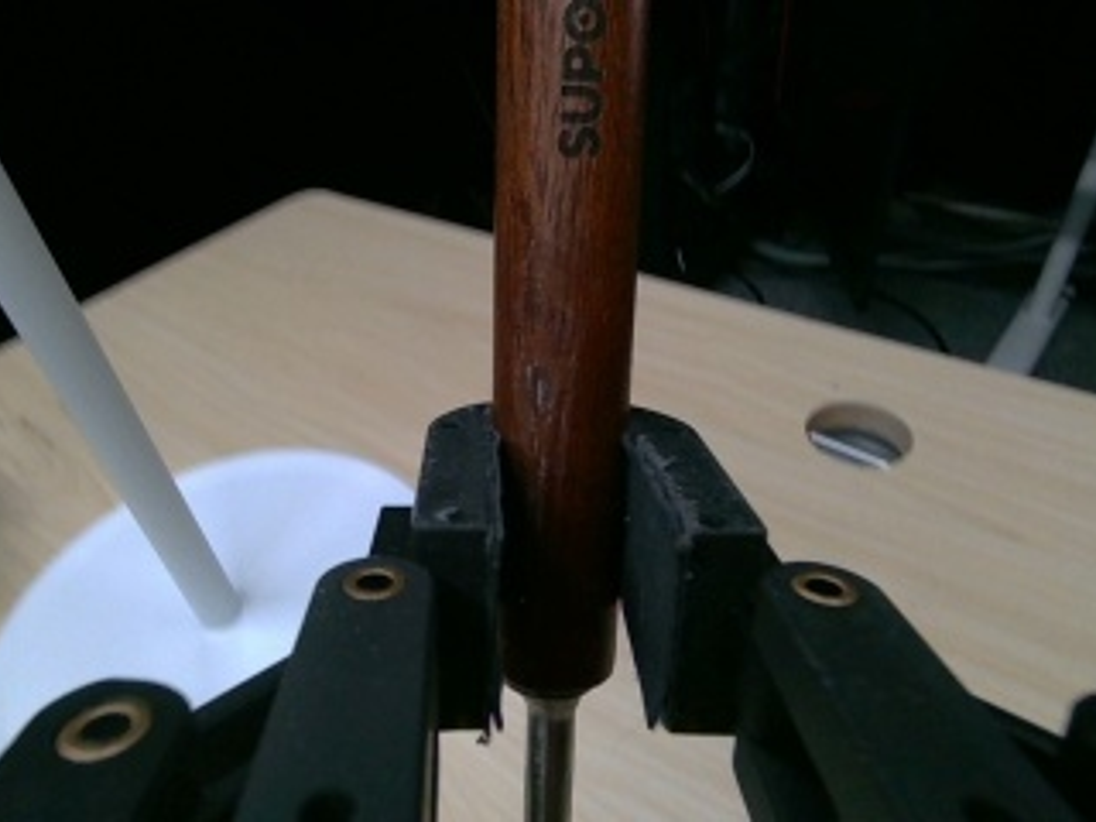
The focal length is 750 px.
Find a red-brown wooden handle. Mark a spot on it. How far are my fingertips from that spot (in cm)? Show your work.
Where the fingertips would meet: pixel (540, 454), depth ≈ 11.2 cm
Red-brown wooden handle: pixel (570, 42), depth ≈ 7.5 cm
Ahead = object depth - fingertip depth = 7.5 - 11.2 = -3.7 cm
Right of the fingertips ≈ 0.0 cm
Down from the fingertips ≈ -4.4 cm
Distance = √(ahead² + right² + down²) = √((-3.7)² + 0.0² + (-4.4)²) = 5.7 cm
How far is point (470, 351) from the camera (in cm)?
47.0
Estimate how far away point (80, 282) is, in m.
1.069
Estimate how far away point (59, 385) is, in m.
0.241
